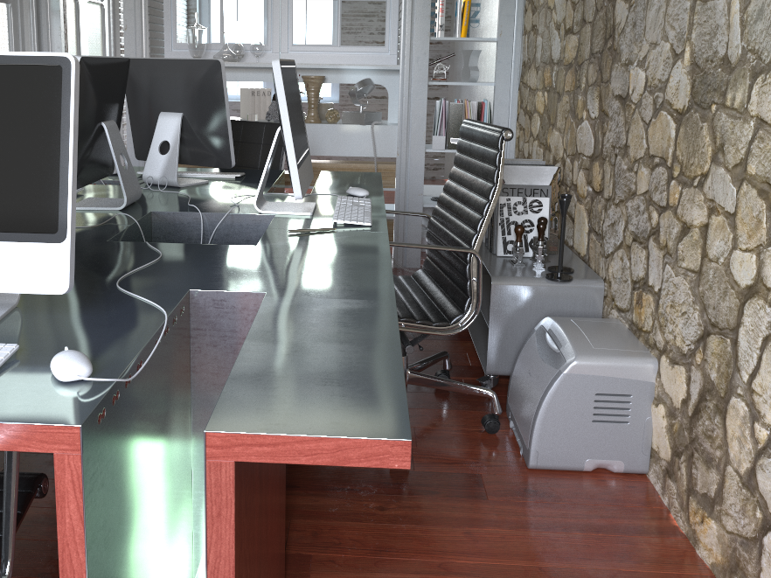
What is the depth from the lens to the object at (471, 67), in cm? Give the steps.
Opposite edges: (472, 50), (470, 82)
Real size parallel to the image plane ≈ 19.1 cm
Size in the image = √((472 − 470)² + (82 − 50)²) = 32 px
Focal length ≈ 770 px
Distance = focal length × real size / size in the image = 770 × 19.1 / 32 = 459.6 cm
